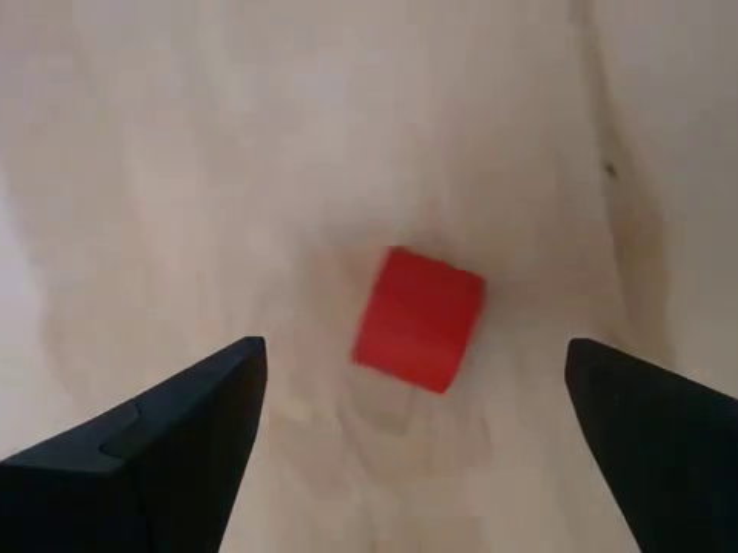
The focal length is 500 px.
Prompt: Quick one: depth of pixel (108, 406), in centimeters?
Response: Approximately 18.5 centimeters.

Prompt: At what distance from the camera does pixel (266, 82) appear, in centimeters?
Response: Approximately 15.3 centimeters.

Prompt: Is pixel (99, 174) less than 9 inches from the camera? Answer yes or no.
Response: Yes.

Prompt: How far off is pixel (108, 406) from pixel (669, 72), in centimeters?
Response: Approximately 21.4 centimeters.

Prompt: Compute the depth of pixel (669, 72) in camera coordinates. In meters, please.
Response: Approximately 0.135 meters.

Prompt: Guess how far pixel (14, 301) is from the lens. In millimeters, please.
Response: Approximately 183 millimeters.

